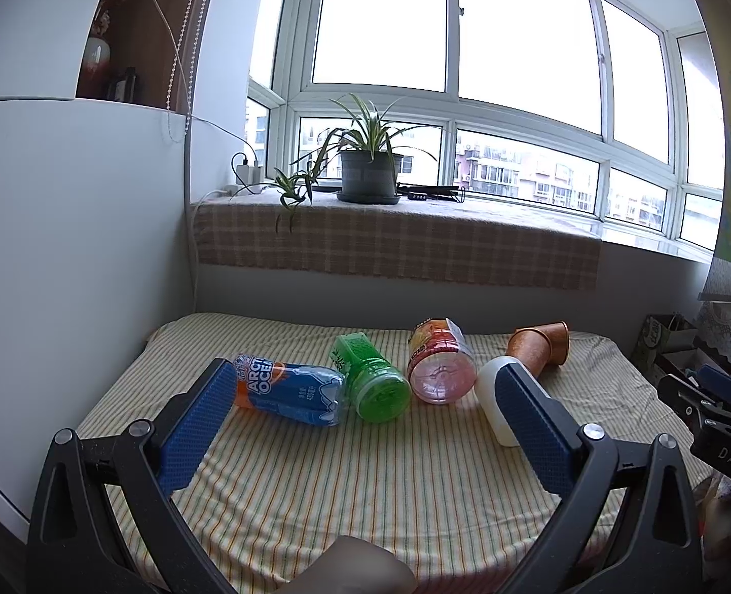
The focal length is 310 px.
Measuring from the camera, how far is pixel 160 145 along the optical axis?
44.1 cm

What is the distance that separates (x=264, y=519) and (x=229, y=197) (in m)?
0.65

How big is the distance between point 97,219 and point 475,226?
26.06 inches

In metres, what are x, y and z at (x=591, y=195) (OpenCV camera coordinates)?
(1.184, -0.506, 1.257)

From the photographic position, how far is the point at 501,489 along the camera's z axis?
0.804 feet

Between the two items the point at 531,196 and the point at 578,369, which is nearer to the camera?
the point at 578,369

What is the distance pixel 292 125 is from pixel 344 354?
3.684 ft

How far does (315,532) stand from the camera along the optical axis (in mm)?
202

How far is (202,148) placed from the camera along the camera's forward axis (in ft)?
1.88

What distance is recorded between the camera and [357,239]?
1.935ft

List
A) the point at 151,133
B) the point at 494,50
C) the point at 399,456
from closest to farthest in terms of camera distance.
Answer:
the point at 399,456 → the point at 151,133 → the point at 494,50

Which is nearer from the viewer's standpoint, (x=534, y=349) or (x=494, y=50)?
(x=534, y=349)

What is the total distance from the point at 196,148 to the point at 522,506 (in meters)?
0.80

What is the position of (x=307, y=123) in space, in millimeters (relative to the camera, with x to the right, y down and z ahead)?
(-250, -744, 1188)

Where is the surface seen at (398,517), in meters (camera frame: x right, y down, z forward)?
(0.028, 0.193, 0.223)

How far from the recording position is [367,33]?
1000mm

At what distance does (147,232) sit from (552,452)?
610mm

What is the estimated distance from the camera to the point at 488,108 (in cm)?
111.4

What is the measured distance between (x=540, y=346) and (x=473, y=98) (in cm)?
122.5

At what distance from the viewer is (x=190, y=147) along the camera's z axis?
525mm

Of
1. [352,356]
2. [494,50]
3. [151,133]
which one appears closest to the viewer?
[352,356]

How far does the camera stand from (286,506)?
0.742ft

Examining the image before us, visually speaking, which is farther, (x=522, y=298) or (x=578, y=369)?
(x=522, y=298)
